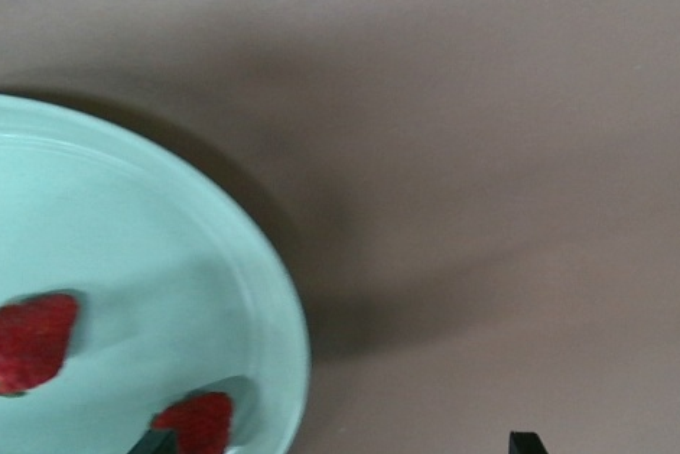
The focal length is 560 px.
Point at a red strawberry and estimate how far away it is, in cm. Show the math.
Location: (15, 349)
Endpoints: (4, 306), (42, 382)
Span in the image = √((42 − 4)² + (382 − 306)²) = 85 px
Actual span ≈ 3.0 cm
Depth = focal length × actual span ÷ span in the image = 560 × 3.0 ÷ 85 = 19.8 cm
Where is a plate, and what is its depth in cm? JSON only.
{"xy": [39, 197], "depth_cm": 18.9}
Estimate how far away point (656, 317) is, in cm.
27.2
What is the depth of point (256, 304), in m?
0.21
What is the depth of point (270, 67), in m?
0.19
